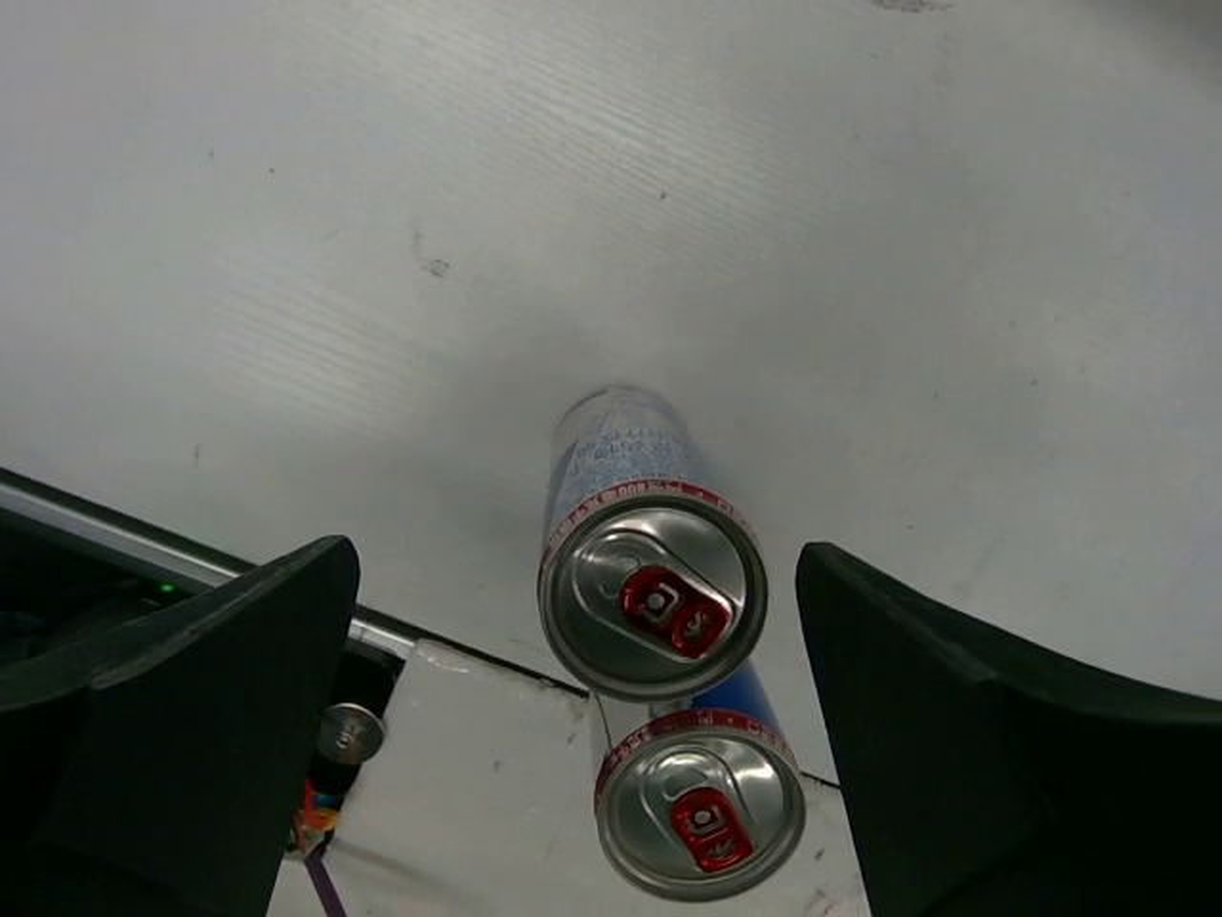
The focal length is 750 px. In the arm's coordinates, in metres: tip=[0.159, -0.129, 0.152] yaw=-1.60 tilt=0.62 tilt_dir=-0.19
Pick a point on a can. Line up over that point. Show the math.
Can: at (652, 568)
Spot straight below the gripper: (572, 539)
Gap right in the picture ≈ 0.016 m
Gap up in the picture ≈ -0.006 m
Picture right, in the arm's axes = (cos(yaw), sin(yaw)) = (cos(-1.60), sin(-1.60)) = (-0.029, -1.000)
Picture up, in the arm's axes = (-sin(yaw), cos(yaw)) = (1.000, -0.029)
Move = gap right * picture right + gap up * picture up = 0.016 * (-0.029, -1.000) + (-0.006) * (1.000, -0.029) = (-0.006, -0.016) m
Goal = tip + move = (0.159, -0.129) + (-0.006, -0.016) = (0.153, -0.145) m
Distance to move = sqrt((-0.006)^2 + (-0.016)^2) = 0.017 m
Lined up before the move (within 0.02 m)? 0.017 < 0.02, so yes
